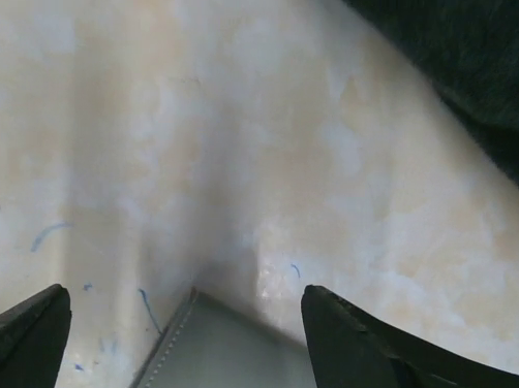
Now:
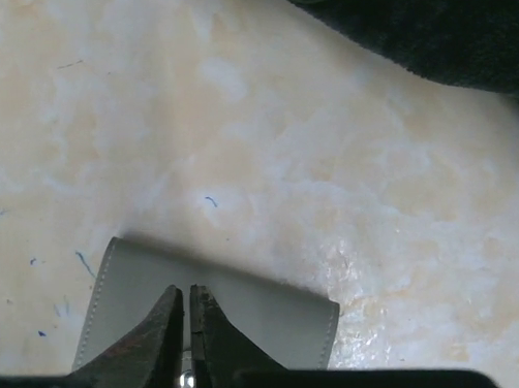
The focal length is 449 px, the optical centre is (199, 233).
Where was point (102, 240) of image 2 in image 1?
[172, 284]
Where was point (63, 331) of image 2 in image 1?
[103, 370]
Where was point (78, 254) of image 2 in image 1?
[140, 291]
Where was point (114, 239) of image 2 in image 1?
[194, 291]
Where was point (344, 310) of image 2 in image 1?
out of view
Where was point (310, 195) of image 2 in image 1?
[391, 287]
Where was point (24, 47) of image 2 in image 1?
[135, 43]
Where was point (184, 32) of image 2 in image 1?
[315, 85]
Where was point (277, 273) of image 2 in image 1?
hidden
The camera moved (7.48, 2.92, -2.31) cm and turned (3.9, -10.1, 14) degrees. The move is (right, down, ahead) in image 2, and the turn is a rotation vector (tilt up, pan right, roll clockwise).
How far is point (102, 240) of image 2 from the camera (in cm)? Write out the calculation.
In image 1: (172, 284)
Lens distortion: small
Corrected for the turn = (172, 284) rotated by (-3.9, 10.1, -14) degrees = (268, 311)
Disparity in x = 268 - 102 = 166 px
Pixels from centre = 268 - 199 = 69 px
Depth = (focal length * move right - pixels from centre * move ahead) / disparity = (449 * 7.48 - 69 * (-2.31)) / 166 = (3358.52 - (-159.39)) / 166 = 3517.91 / 166 = 21.2 cm
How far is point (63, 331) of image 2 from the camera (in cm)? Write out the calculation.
In image 1: (103, 370)
Lens distortion: small
Corrected for the turn = (103, 370) rotated by (-3.9, 10.1, -14) degrees = (221, 411)
Disparity in x = 221 - 63 = 158 px
Pixels from centre = 221 - 199 = 22 px
Depth = (focal length * move right - pixels from centre * move ahead) / disparity = (449 * 7.48 - 22 * (-2.31)) / 158 = (3358.52 - (-50.82)) / 158 = 3409.34 / 158 = 21.6 cm
